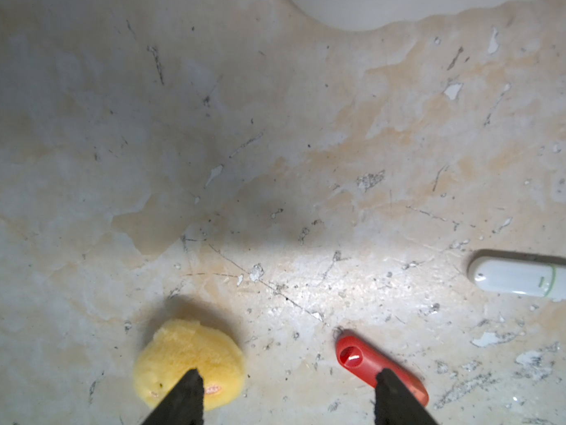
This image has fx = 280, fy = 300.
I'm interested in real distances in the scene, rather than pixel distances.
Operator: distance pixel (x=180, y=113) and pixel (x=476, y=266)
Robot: 0.169 m
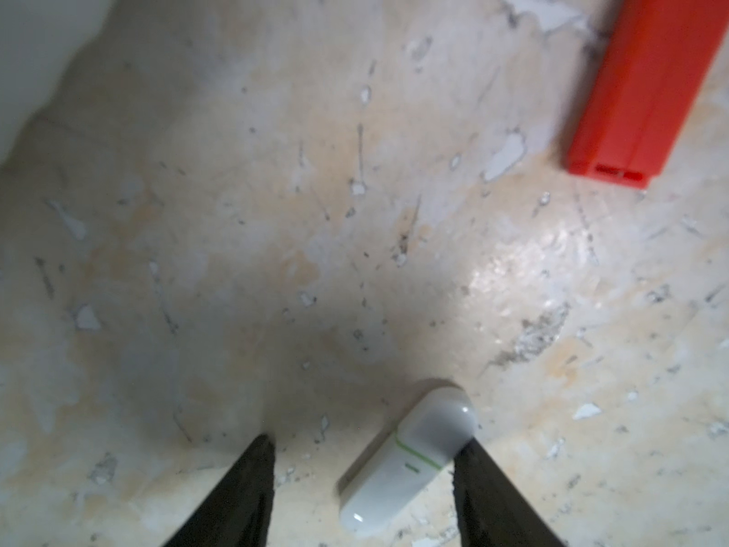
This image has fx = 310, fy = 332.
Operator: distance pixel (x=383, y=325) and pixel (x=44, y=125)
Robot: 0.086 m
